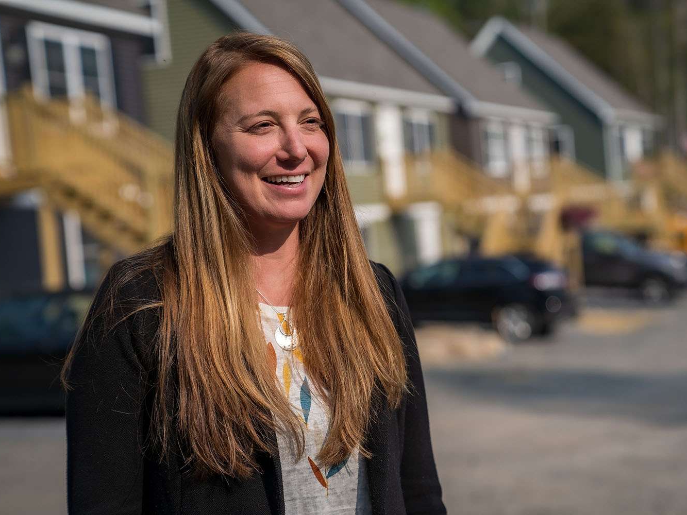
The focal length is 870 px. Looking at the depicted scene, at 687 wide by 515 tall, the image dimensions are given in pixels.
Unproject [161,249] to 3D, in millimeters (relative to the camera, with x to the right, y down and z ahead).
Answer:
(-431, -19, 2060)

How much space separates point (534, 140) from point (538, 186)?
9.26 m

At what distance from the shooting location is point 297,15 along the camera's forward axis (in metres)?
4.71

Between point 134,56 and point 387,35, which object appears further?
point 387,35

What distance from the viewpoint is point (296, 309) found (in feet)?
7.01

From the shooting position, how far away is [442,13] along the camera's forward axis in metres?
54.3

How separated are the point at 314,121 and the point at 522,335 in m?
14.9

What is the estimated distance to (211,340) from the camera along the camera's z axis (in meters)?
1.91

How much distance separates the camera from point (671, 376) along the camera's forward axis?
12417mm

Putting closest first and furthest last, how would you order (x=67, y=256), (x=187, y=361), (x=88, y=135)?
(x=187, y=361) < (x=88, y=135) < (x=67, y=256)

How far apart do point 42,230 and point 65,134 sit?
2.51 metres

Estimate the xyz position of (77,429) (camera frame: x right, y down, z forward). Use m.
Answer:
(-0.58, 0.38, 1.91)

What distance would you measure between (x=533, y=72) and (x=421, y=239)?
16427 millimetres

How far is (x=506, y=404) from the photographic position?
1103cm

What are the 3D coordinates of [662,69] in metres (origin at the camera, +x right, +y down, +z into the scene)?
(21.21, -12.51, 57.51)

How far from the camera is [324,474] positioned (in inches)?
80.6

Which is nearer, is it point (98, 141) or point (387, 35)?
point (98, 141)

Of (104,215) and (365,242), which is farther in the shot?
(104,215)

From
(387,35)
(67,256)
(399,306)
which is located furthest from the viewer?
(387,35)

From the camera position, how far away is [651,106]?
2326 inches

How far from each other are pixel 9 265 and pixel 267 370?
14.8m

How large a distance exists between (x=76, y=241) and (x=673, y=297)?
45.2 feet

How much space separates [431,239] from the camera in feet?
87.3
